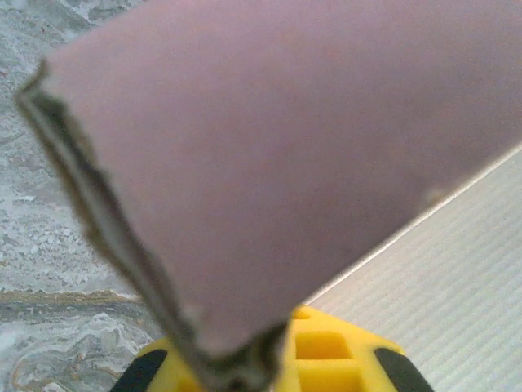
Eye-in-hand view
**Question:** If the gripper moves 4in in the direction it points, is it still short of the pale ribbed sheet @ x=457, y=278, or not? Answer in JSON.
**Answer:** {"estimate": false}

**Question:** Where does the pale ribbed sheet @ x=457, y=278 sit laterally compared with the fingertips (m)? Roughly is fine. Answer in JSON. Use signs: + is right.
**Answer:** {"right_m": 0.09}

